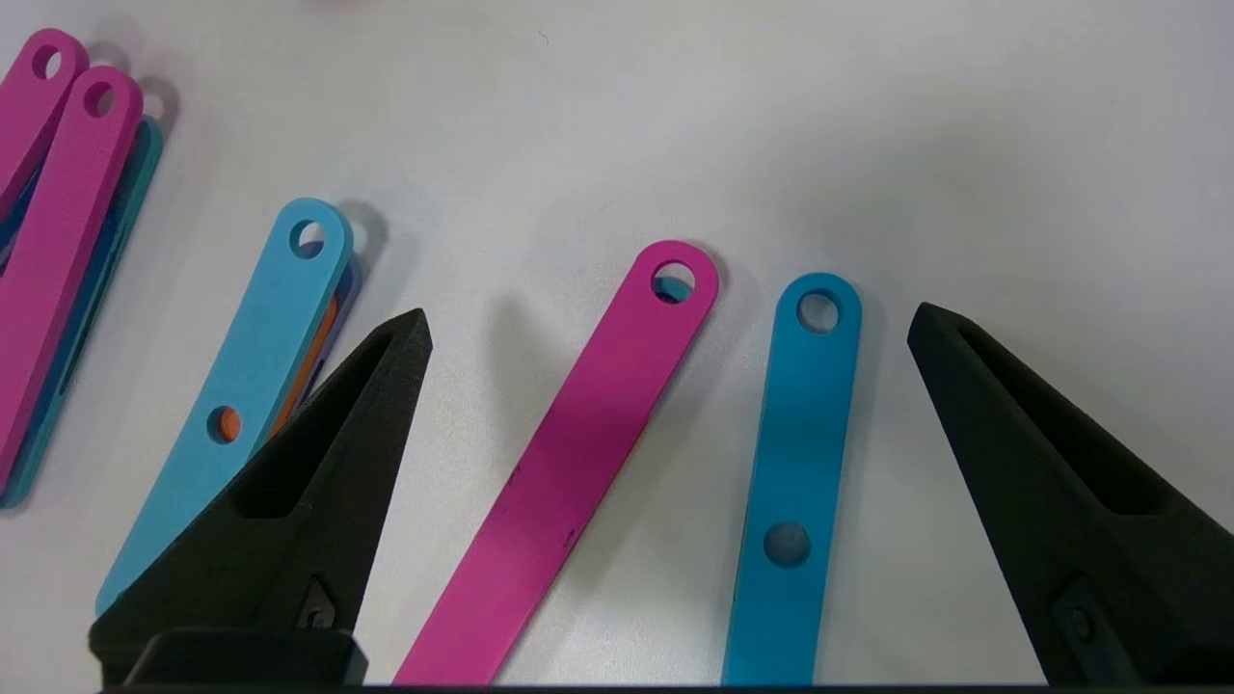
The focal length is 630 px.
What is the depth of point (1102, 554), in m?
0.074
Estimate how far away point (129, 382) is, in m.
0.170
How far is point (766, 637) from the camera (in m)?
0.131
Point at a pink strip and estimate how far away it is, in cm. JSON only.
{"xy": [584, 440], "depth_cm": 13.7}
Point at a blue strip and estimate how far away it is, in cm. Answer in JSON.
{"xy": [812, 362], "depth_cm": 13.5}
